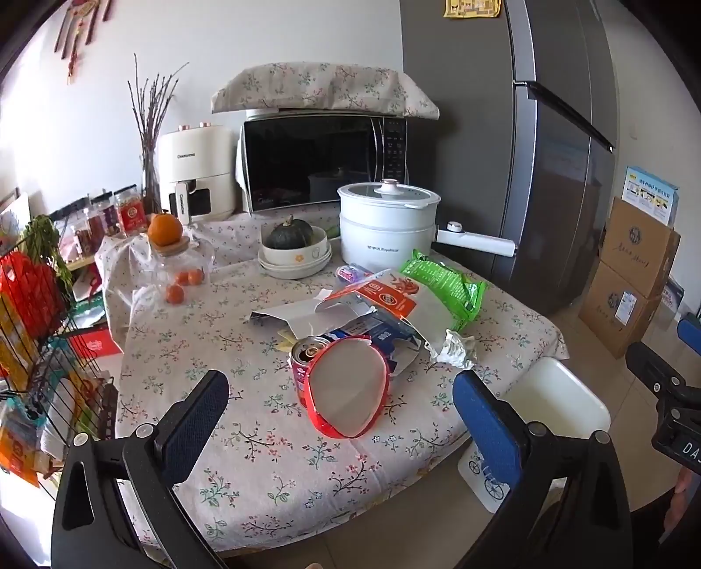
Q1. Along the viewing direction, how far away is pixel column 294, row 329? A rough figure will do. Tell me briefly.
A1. Pixel column 294, row 329 appears at a camera distance of 34 cm.

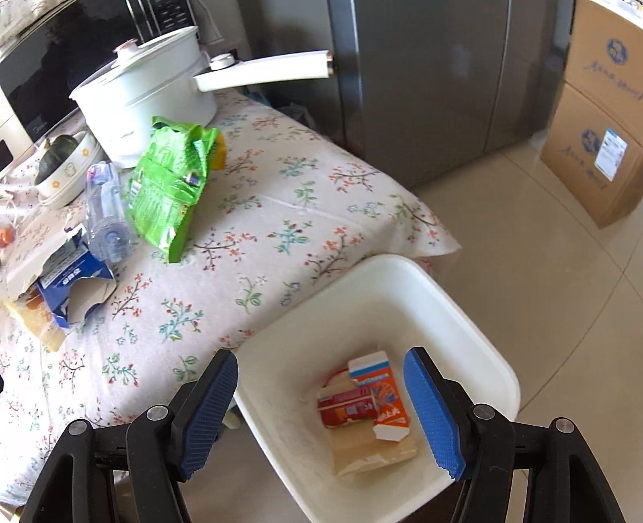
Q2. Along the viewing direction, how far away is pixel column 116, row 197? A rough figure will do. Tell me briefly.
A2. Pixel column 116, row 197 appears at a camera distance of 28 cm.

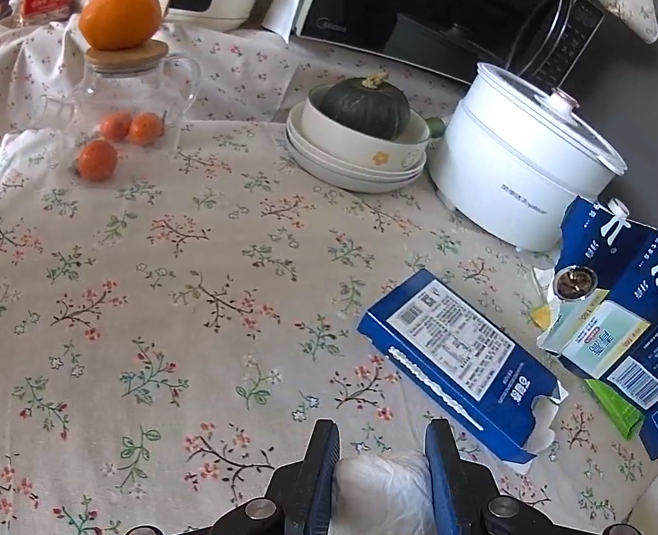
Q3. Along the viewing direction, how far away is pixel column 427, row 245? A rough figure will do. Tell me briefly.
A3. Pixel column 427, row 245 appears at a camera distance of 41 cm.

